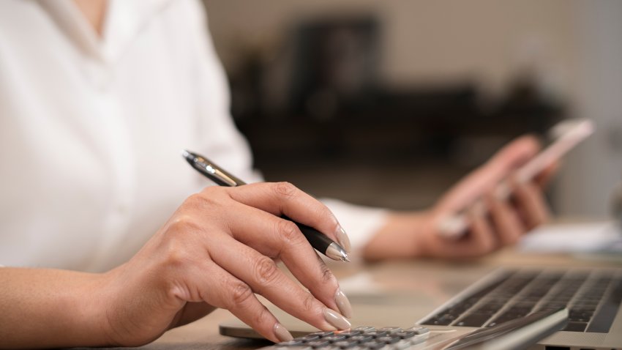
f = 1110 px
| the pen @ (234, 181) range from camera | 24.5 in. |
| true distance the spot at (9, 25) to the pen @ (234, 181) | 8.8 in. |
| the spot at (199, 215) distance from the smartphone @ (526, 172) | 14.4 in. |
